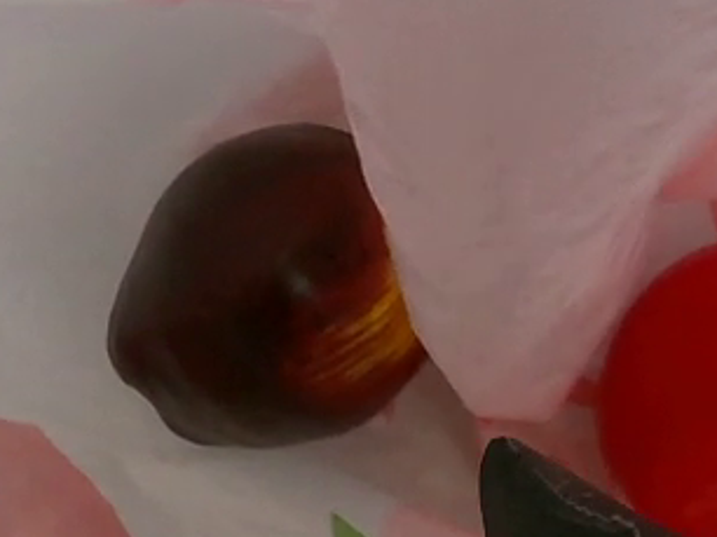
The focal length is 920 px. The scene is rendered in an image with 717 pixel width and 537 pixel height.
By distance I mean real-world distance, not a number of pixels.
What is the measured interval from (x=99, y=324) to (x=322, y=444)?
7.7 centimetres

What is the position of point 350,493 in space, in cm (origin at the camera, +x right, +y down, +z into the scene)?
(-0.2, 6.6, 26.4)

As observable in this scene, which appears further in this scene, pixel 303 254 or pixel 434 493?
pixel 434 493

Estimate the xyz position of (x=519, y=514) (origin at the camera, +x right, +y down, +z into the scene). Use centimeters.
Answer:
(2.3, 3.5, 13.1)

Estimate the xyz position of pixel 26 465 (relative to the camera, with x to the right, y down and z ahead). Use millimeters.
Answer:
(-102, 61, 271)

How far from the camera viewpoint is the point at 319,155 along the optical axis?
22.2cm

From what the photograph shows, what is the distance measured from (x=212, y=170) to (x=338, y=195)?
34mm

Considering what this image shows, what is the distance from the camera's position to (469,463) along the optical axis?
259 mm

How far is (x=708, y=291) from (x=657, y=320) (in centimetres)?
1.2

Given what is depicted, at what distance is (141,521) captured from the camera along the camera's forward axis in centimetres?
26.9

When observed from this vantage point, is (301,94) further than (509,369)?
Yes

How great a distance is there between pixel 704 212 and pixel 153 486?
176mm

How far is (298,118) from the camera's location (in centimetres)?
27.6

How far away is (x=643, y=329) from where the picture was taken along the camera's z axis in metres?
0.218

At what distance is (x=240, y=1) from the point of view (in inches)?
11.08

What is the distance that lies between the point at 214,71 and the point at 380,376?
0.379 feet

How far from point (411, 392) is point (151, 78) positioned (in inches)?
4.86

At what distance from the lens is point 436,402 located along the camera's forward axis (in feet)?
0.858

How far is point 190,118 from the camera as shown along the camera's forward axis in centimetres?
27.9

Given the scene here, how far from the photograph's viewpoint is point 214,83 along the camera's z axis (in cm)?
28.0
